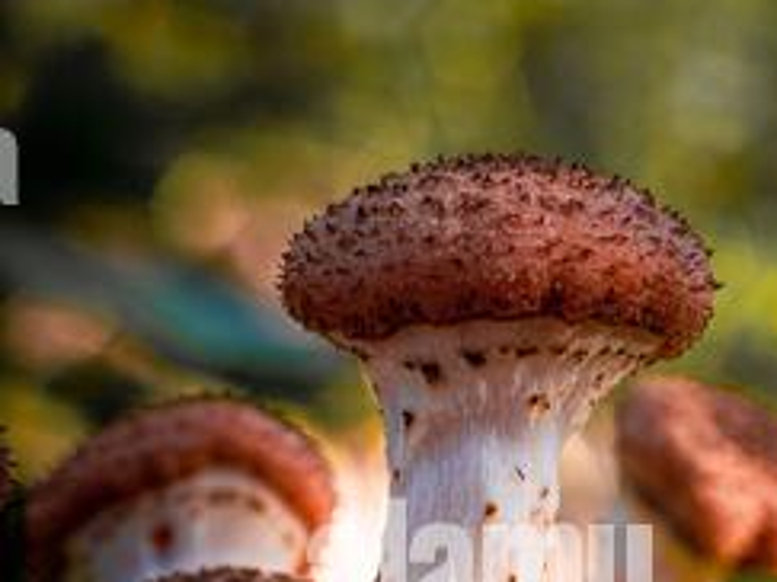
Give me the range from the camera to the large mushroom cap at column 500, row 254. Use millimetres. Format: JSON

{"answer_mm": 211}

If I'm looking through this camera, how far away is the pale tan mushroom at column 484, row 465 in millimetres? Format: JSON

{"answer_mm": 229}

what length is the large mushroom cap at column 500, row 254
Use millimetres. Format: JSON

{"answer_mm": 37}

